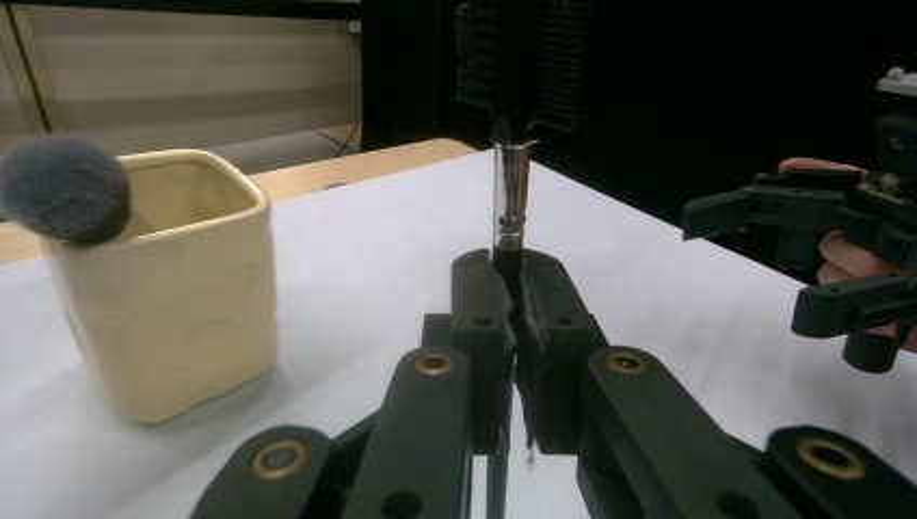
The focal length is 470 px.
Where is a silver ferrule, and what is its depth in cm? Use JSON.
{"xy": [511, 154], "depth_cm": 8.4}
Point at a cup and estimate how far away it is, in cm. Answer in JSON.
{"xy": [167, 290], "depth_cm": 19.4}
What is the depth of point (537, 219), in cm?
49.3
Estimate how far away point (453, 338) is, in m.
0.078
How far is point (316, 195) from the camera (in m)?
0.455
